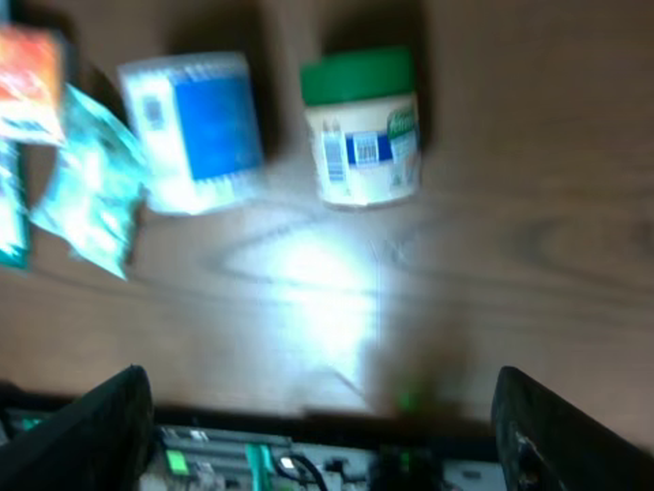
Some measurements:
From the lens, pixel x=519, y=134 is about 28.5 centimeters away.
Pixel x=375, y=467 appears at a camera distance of 38.6 centimeters.
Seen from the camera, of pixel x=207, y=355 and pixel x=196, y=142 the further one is pixel x=207, y=355.
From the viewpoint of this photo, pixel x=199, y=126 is 24.2 centimeters away.
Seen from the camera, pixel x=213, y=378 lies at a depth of 40.8 centimeters.
